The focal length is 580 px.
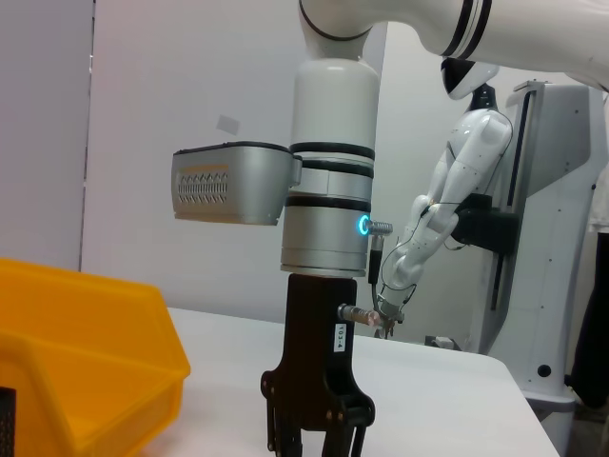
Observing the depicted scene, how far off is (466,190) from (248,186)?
5.412 ft

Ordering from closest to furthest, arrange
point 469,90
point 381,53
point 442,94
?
point 381,53, point 469,90, point 442,94

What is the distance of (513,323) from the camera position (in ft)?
6.483

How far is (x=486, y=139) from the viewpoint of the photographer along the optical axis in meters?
1.854

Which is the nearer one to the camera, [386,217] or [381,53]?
[381,53]

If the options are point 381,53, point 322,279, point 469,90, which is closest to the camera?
point 322,279

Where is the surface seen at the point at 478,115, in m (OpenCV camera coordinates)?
(0.592, -0.380, 1.920)

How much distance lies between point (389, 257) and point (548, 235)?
20.71 inches

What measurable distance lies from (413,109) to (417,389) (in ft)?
6.693

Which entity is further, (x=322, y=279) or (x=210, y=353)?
(x=210, y=353)

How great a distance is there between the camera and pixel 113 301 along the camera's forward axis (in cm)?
46.0

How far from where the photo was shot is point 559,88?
1852 millimetres

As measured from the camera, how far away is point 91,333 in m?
0.464

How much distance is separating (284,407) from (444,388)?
30.1 centimetres

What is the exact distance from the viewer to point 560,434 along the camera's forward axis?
1.977 metres

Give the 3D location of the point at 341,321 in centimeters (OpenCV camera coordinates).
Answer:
(2.8, 5.8, 37.2)

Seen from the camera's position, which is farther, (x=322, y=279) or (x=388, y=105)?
(x=388, y=105)

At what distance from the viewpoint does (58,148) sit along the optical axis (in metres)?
0.785

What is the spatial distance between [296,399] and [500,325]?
70.98 inches

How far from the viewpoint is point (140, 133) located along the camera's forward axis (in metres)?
0.832

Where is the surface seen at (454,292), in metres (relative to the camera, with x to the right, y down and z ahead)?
(0.685, 0.272, 2.555)

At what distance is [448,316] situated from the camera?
2.570 metres

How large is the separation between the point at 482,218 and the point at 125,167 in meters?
1.396
